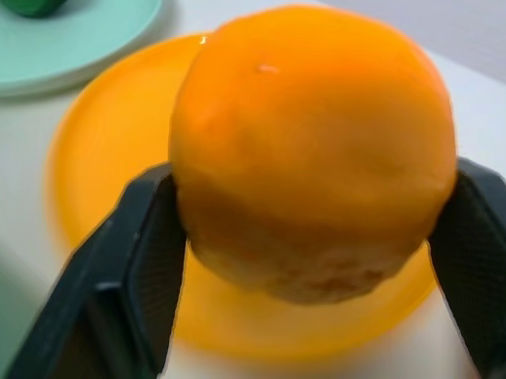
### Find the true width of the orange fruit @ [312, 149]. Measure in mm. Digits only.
56

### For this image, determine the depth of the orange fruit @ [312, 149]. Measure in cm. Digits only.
6.7

